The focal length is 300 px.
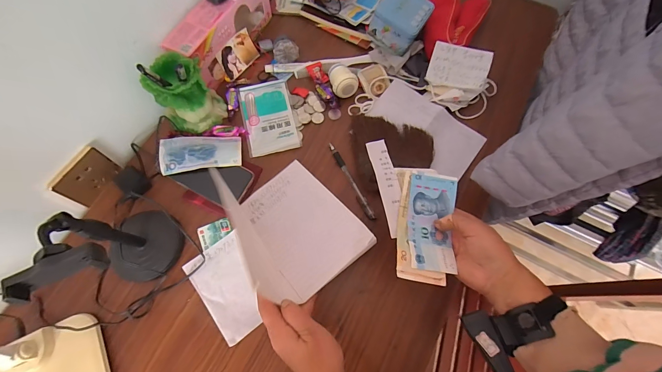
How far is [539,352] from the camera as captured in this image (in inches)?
12.25

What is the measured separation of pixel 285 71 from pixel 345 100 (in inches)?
5.42

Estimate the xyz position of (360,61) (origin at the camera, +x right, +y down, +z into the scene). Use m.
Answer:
(0.059, -0.252, 0.616)

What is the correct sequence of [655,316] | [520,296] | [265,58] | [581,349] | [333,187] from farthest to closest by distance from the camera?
[655,316], [265,58], [333,187], [520,296], [581,349]

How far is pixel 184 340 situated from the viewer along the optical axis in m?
0.45

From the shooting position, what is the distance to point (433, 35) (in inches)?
23.30

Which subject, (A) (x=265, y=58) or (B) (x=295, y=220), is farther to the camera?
(A) (x=265, y=58)

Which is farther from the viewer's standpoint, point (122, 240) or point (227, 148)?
point (227, 148)

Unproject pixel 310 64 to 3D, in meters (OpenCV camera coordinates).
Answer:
(-0.041, -0.242, 0.605)

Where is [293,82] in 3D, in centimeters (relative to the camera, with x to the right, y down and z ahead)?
(-7.4, -20.7, 60.9)

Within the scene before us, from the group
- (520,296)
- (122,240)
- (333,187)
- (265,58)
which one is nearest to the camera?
(520,296)

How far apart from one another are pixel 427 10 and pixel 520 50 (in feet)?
0.67

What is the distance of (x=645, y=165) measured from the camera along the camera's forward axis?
35.8 cm

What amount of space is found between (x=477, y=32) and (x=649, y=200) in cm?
49.5

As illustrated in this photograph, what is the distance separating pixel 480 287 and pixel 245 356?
342 mm

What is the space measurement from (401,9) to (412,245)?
441mm

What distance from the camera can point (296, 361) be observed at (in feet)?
1.12

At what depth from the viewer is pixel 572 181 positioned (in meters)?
0.35

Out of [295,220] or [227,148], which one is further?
[227,148]

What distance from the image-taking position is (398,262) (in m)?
0.39

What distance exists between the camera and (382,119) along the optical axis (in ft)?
1.81

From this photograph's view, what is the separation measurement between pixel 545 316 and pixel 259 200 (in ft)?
1.34

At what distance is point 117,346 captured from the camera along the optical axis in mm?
448
